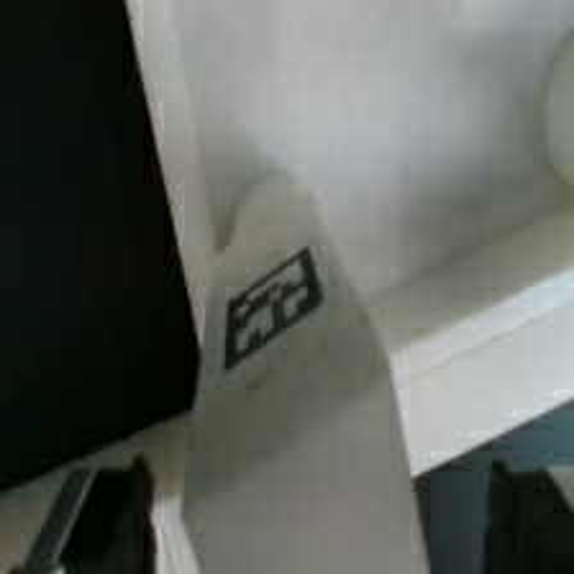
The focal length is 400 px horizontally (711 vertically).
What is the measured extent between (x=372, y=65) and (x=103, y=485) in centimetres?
10.6

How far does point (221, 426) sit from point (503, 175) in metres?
0.126

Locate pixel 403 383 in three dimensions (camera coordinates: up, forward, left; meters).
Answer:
(-0.018, 0.129, -0.036)

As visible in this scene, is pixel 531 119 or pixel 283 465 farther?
pixel 531 119

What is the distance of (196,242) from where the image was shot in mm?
115

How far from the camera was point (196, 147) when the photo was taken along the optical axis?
13.1 cm

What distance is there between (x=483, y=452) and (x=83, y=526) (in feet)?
0.506

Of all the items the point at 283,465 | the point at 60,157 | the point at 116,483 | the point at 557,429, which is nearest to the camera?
the point at 283,465

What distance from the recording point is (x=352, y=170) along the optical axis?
0.141 metres

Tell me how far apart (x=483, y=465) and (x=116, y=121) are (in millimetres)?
160

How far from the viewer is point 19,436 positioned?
146 millimetres

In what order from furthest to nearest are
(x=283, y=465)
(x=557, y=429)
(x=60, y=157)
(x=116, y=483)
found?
1. (x=557, y=429)
2. (x=60, y=157)
3. (x=116, y=483)
4. (x=283, y=465)

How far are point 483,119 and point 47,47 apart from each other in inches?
5.62

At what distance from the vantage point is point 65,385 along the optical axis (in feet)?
0.474

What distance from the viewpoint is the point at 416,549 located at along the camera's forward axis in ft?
0.201

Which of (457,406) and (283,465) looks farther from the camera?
(457,406)

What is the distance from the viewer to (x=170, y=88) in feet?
0.357

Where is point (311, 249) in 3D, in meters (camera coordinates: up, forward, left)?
(0.004, 0.092, -0.005)

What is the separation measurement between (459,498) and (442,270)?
6.2 cm

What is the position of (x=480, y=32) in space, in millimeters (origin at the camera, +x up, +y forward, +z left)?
(47, 137, -64)

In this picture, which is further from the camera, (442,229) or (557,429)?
(557,429)

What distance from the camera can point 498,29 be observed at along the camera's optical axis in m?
0.137

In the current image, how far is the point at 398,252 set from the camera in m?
0.149
